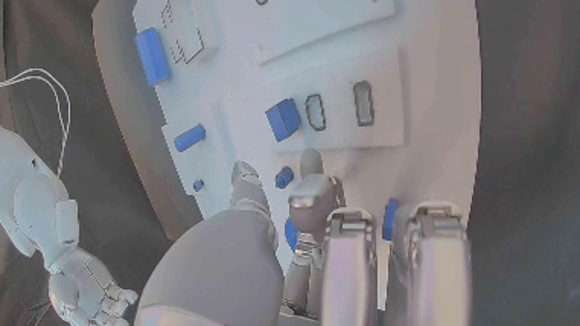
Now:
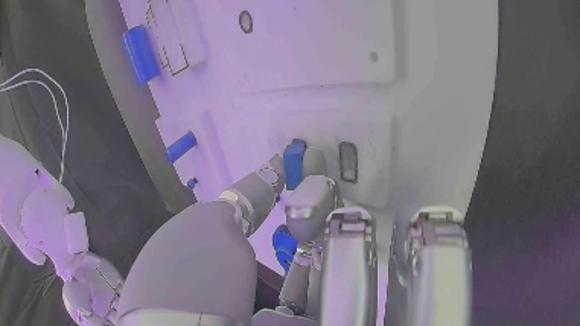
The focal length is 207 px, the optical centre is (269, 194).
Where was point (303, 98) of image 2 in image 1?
[315, 54]
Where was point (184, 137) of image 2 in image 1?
[193, 129]
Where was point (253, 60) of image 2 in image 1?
[268, 28]
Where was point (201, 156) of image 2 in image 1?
[210, 148]
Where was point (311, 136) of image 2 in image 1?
[325, 87]
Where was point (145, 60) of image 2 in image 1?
[157, 57]
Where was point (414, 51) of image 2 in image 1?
out of view
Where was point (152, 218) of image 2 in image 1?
[151, 253]
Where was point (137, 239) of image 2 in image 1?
[135, 274]
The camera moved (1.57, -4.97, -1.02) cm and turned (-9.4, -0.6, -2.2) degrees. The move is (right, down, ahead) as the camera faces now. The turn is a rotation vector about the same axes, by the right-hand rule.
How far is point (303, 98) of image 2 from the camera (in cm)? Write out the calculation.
Match in image 1: (315, 54)
Lens distortion: too large to triangulate
Estimated depth ≈ 13.0 cm
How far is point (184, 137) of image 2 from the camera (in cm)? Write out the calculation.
Match in image 1: (193, 129)
Lens distortion: too large to triangulate
Estimated depth ≈ 22.7 cm
